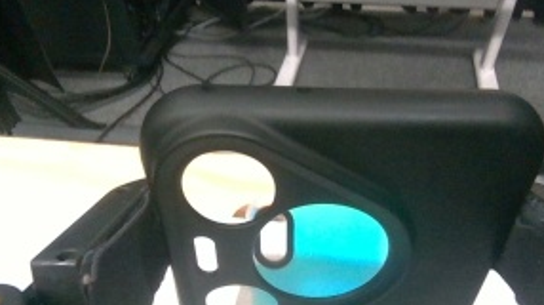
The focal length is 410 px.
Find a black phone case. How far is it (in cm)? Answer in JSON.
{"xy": [421, 157], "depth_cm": 7.7}
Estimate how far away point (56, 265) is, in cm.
6.3
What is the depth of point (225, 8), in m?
1.684
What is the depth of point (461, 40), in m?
1.790
